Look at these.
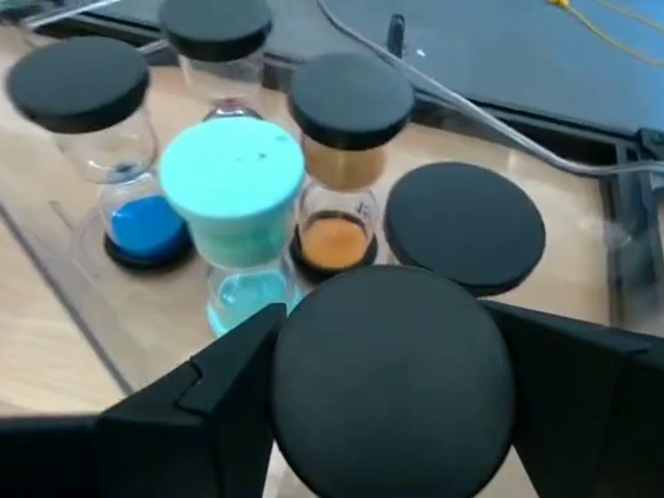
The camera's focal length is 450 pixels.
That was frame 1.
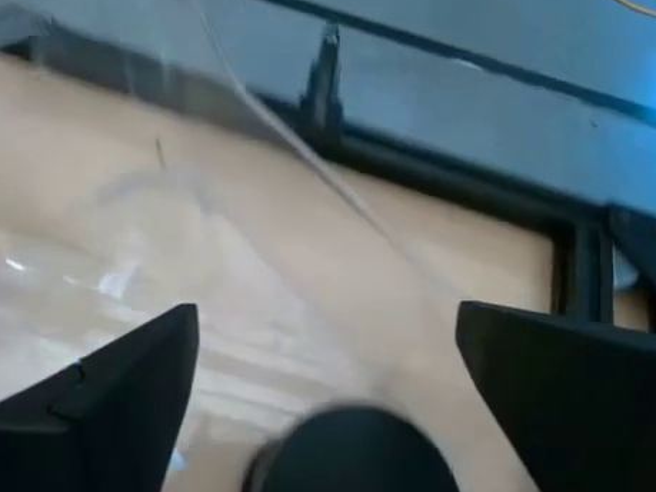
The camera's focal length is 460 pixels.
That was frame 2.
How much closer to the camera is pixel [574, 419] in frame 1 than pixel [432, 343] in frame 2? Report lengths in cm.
16.8cm
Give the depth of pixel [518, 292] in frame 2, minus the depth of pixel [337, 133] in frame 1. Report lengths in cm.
10.9cm
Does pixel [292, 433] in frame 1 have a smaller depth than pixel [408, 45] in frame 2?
yes
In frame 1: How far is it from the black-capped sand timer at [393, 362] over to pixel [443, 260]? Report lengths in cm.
approximately 4.7cm
